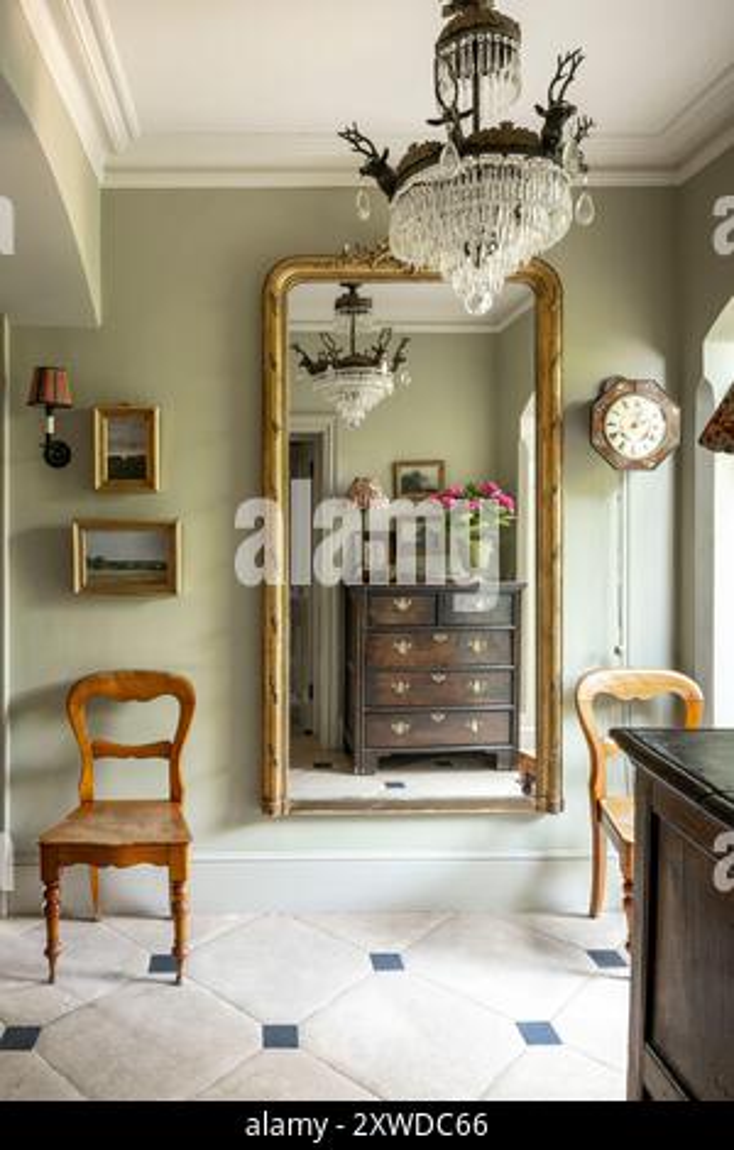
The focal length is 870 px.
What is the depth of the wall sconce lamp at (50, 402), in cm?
306.2
